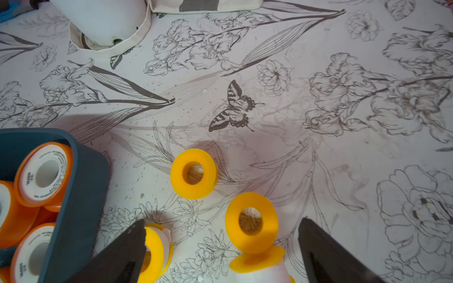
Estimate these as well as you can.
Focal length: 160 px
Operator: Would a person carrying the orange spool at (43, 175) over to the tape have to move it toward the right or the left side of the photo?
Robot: right
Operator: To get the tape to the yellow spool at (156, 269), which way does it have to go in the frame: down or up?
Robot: down
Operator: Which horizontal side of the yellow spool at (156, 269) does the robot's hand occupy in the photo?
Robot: right
